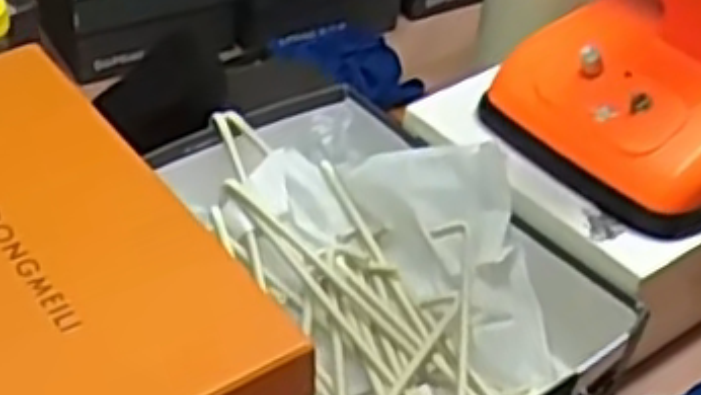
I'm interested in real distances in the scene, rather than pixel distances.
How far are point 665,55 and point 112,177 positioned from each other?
0.400 meters

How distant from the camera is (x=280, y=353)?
1.768 ft

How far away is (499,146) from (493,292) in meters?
0.102

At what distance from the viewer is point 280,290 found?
2.731ft

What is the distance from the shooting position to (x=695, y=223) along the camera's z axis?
81.2 centimetres

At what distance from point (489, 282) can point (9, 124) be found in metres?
0.351

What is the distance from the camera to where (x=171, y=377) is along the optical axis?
52.2cm

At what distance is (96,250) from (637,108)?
0.403m

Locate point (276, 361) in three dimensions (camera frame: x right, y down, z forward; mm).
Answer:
(-33, 74, 538)

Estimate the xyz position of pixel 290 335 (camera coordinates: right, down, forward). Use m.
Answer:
(-0.027, 0.062, 0.541)

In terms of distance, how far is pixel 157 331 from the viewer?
21.21 inches

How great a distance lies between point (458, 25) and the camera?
1.143 meters

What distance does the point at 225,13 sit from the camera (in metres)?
1.108

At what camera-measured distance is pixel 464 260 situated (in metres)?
0.836

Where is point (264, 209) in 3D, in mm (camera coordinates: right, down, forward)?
(-61, 9, 849)

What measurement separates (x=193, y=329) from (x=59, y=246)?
8.6 centimetres

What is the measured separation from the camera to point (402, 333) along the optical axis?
0.831 meters

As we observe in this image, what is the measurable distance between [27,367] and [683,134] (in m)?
0.470
